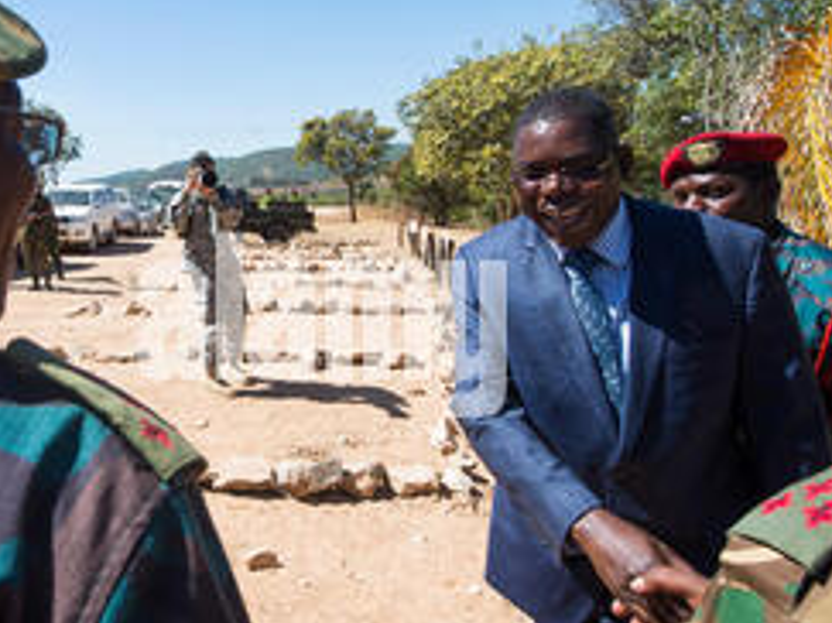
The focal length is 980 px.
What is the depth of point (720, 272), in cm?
137.3
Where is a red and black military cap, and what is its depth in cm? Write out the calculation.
Position in the image: (720, 152)
Opposite edges: (659, 169), (785, 142)
Size in the image = √((785 - 659)² + (169 - 142)²) = 129 px
Real size ≈ 23.2 cm
Depth = focal length · real size / size in the image = 980 · 23.2 / 129 = 176.2 cm
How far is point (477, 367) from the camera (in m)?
1.503
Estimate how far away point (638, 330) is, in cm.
135.1
